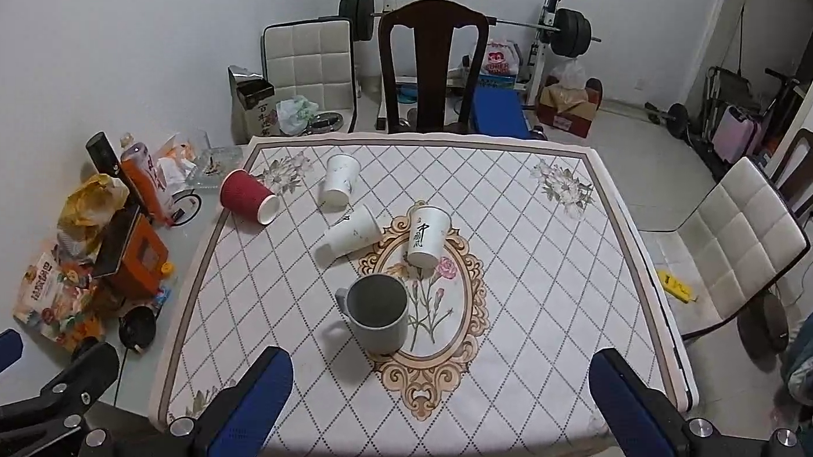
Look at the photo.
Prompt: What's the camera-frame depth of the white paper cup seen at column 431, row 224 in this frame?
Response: Approximately 59 cm.

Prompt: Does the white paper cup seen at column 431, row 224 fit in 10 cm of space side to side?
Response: Yes.

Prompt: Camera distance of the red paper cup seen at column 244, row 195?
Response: Approximately 60 cm.

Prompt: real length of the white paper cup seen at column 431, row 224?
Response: Approximately 10 cm.

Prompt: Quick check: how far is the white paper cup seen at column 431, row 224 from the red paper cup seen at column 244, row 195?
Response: Approximately 36 cm.

